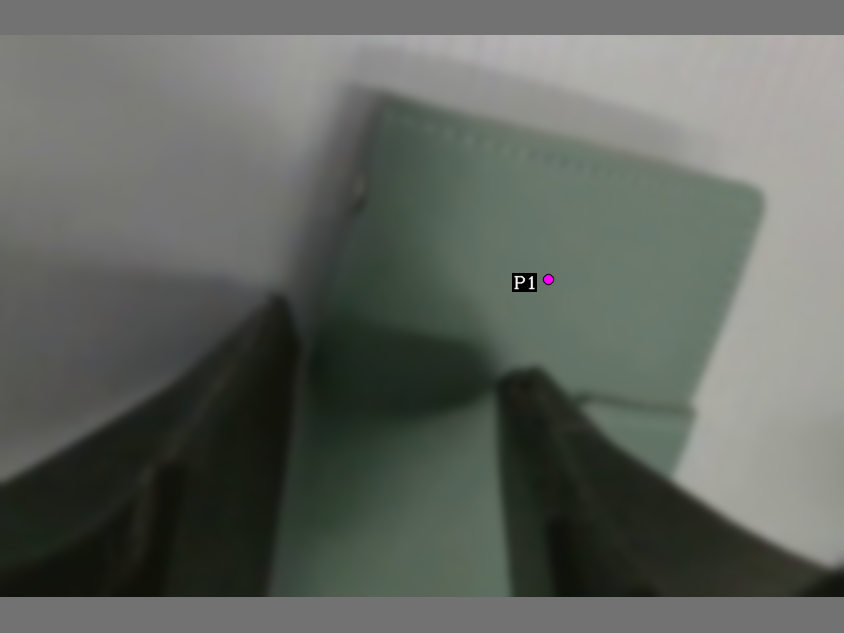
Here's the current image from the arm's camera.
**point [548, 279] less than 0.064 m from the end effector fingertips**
Yes

